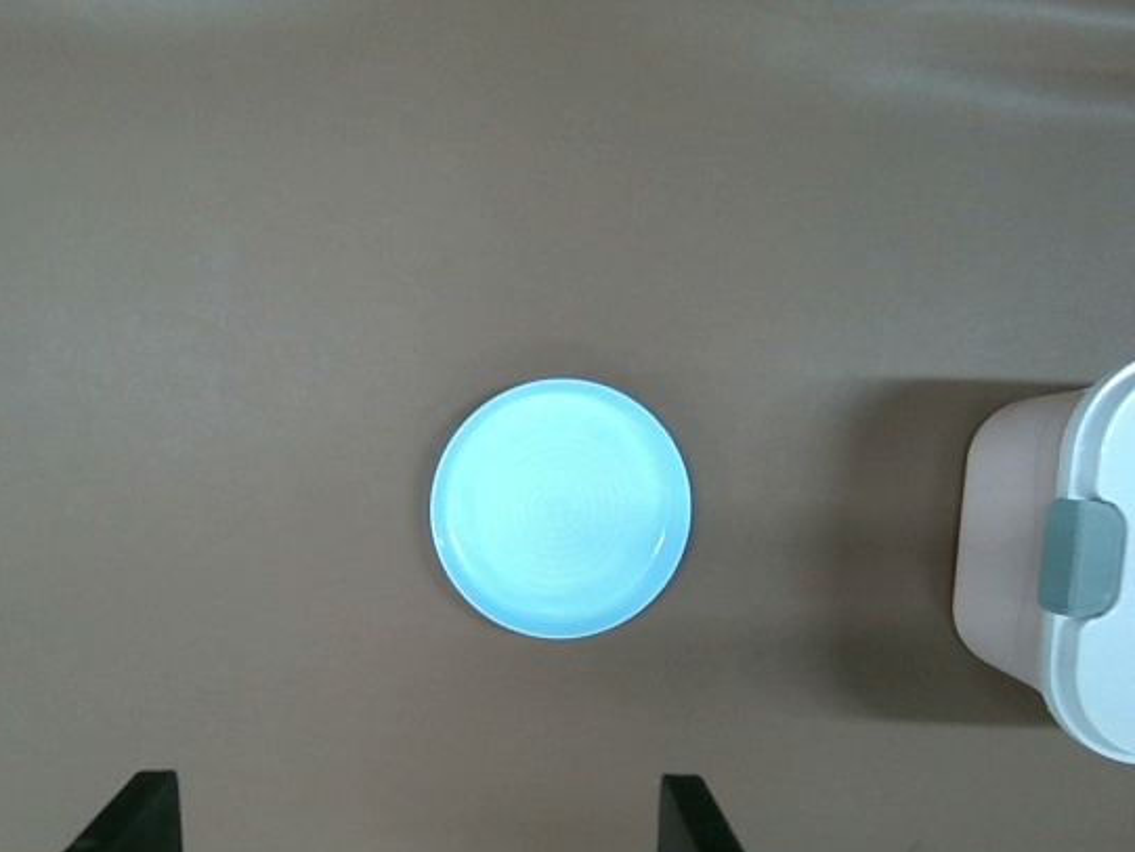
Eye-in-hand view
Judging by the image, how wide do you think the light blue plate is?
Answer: 187 millimeters wide.
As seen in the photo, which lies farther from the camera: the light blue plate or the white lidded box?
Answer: The light blue plate is farther.
